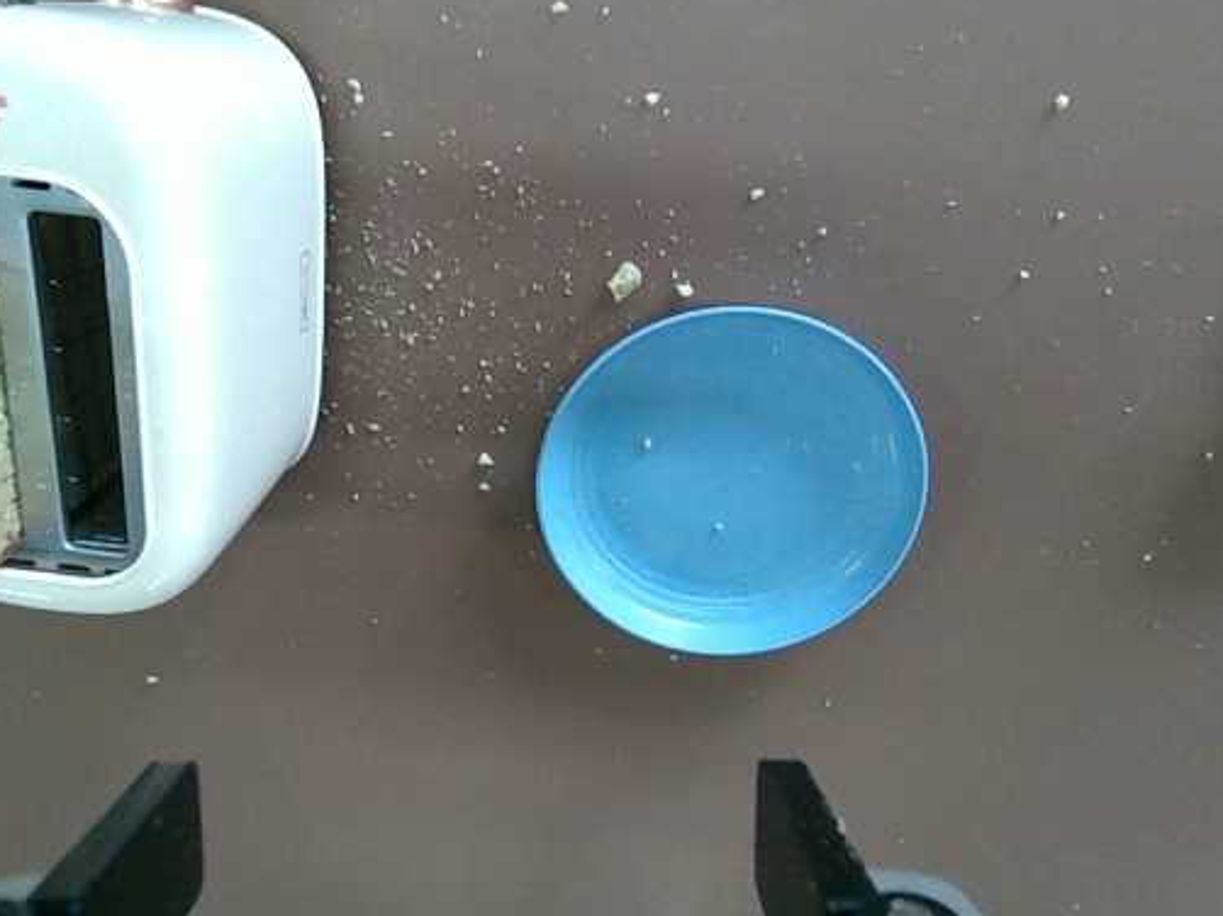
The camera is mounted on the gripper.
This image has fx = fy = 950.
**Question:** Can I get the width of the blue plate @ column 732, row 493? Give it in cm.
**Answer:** Probably around 19.6 cm.

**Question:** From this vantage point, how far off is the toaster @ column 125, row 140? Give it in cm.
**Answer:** Depth: 29.6 cm.

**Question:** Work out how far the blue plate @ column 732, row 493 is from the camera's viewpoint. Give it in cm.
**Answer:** That's 50.0 cm.

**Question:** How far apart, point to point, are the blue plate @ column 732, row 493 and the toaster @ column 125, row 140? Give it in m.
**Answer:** ~0.334 m

